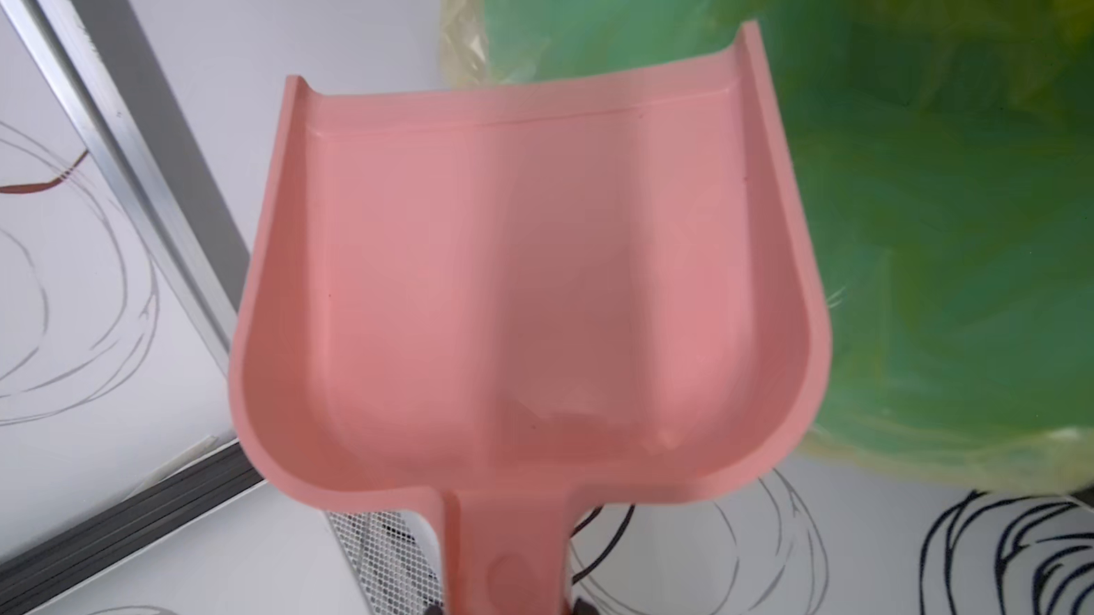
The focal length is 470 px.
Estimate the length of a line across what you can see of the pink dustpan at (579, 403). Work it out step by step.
Physical span ≈ 12.7 cm
Edges: (243, 444), (827, 374)
Span in the image = √((827 − 243)² + (444 − 374)²) = 588 px
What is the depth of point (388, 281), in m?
0.144
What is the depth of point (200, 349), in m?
0.391
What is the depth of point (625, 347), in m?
0.131
